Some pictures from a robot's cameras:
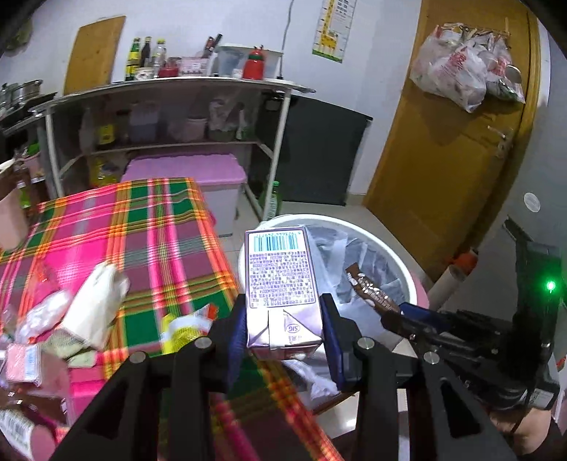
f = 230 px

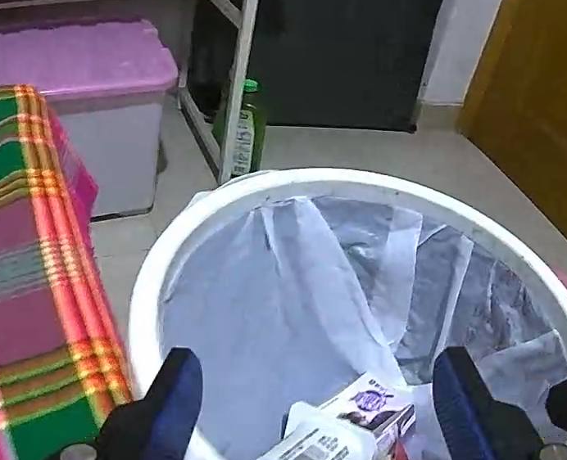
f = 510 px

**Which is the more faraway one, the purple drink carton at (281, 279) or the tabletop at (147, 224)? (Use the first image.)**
the tabletop

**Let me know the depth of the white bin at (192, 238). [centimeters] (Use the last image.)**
26.2 cm

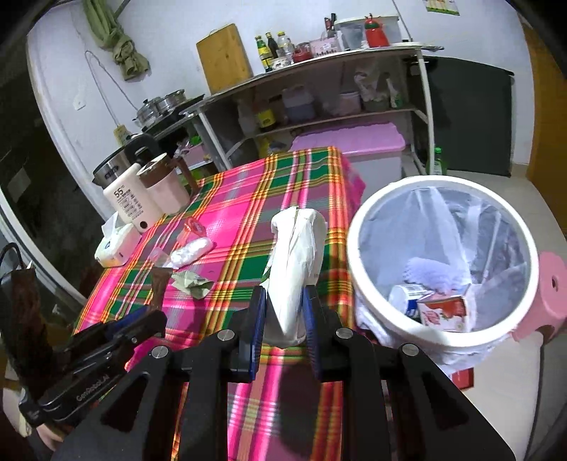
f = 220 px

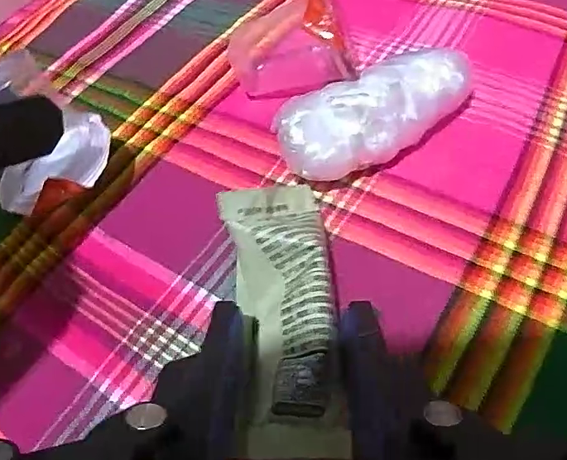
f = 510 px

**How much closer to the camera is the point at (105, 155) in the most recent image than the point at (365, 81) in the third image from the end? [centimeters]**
122.4 cm

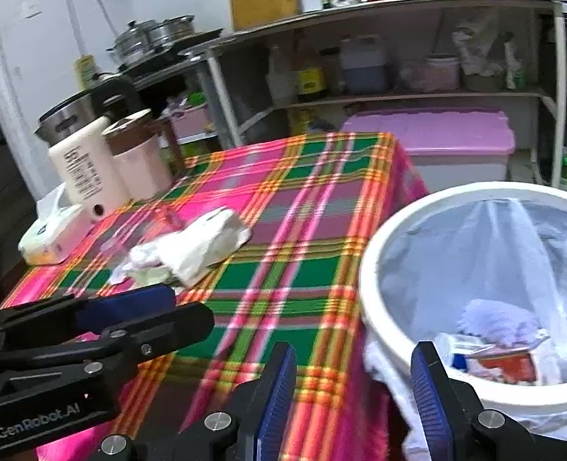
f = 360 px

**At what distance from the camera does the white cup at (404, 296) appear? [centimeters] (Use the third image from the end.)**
24.7 cm

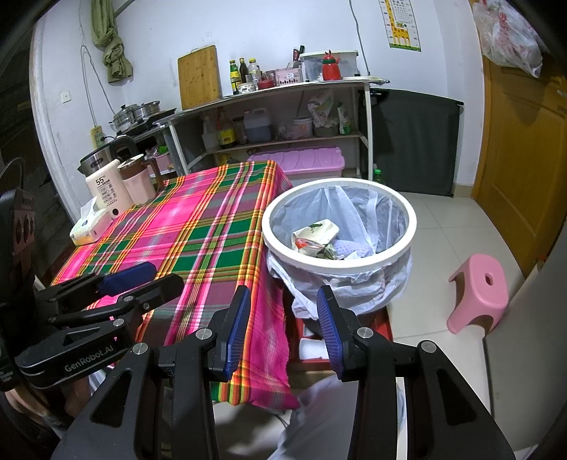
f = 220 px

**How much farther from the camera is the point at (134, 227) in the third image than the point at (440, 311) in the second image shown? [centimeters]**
10.6 cm

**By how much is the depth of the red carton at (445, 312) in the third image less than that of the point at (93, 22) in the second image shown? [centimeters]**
78.4 cm

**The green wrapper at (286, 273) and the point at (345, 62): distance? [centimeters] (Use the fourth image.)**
7.8 cm

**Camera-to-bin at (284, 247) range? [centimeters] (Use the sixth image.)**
28.2 cm

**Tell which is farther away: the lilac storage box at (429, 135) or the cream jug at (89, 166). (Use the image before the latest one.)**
the lilac storage box

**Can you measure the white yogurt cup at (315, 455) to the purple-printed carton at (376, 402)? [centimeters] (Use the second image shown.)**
7.6 cm

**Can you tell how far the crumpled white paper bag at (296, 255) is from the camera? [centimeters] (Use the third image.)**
12.6 cm

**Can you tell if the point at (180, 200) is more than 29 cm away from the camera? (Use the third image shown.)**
yes

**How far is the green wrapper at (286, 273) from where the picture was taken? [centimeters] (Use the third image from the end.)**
12.9 cm

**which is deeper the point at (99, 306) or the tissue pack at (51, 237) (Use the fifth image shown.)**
the tissue pack at (51, 237)

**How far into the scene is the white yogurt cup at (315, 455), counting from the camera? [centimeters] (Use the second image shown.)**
27.0 cm

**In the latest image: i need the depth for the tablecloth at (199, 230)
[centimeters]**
36.9 cm

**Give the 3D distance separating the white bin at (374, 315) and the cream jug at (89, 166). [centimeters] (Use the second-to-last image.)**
53.2 cm

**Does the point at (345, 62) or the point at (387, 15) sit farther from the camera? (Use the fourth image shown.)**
the point at (387, 15)

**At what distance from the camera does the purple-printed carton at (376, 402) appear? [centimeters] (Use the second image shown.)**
33.0 cm

